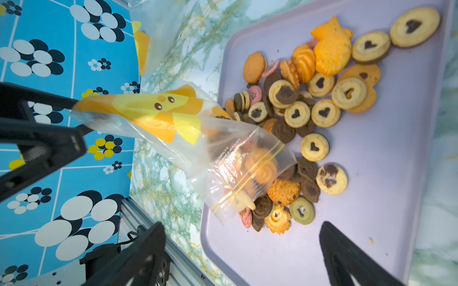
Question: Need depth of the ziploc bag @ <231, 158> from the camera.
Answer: Approx. 0.165 m

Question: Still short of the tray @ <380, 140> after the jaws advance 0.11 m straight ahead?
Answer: No

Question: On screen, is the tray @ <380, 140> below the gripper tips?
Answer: No

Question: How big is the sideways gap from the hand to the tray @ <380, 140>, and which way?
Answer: 0.139 m to the right

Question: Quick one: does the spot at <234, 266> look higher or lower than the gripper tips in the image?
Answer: Lower

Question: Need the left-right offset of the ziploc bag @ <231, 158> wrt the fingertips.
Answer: 0.008 m to the left

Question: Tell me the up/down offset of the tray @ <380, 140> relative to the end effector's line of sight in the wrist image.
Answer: 0.018 m up

